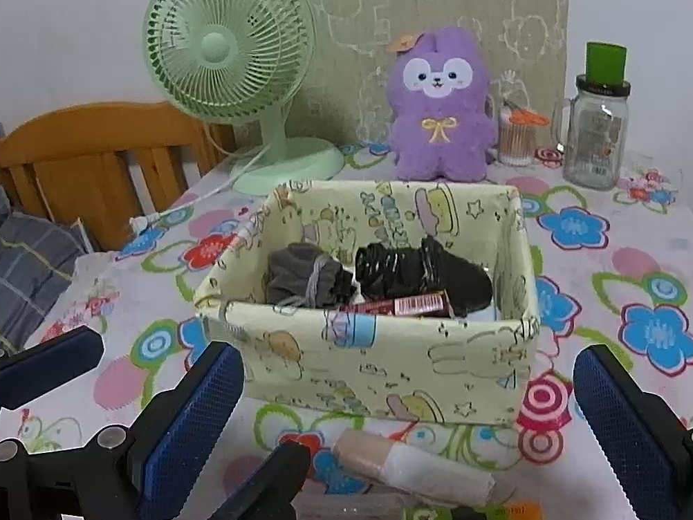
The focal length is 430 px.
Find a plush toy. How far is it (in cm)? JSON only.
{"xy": [442, 109], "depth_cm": 52.5}
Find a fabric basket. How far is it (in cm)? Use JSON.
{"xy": [384, 365], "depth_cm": 22.4}
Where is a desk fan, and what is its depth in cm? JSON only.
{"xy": [232, 54], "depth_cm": 41.2}
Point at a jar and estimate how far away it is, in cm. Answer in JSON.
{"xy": [598, 130], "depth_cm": 48.3}
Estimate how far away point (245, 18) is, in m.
0.40
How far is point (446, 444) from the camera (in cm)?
24.7
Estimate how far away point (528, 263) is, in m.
0.25
